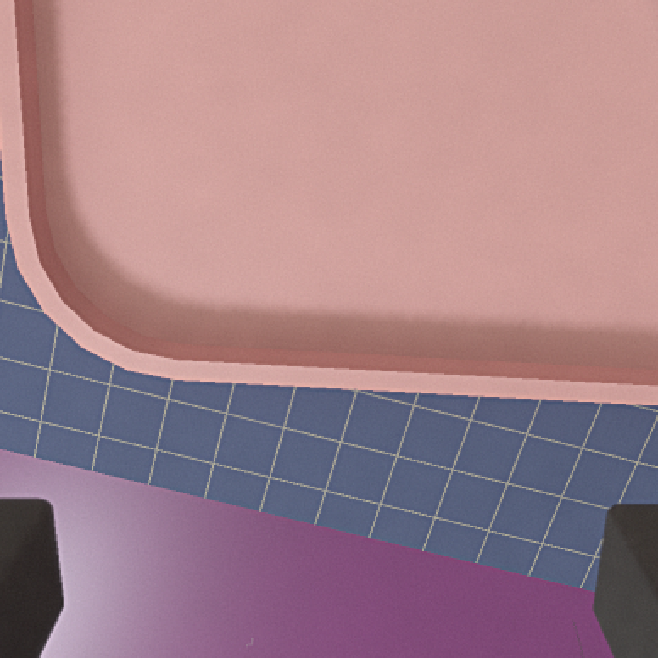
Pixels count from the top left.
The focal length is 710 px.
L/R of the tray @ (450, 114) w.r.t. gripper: right
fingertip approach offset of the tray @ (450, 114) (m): 0.09
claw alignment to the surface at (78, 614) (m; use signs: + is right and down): -0.08, 0.10
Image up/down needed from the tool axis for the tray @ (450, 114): up
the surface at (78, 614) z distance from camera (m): 0.21
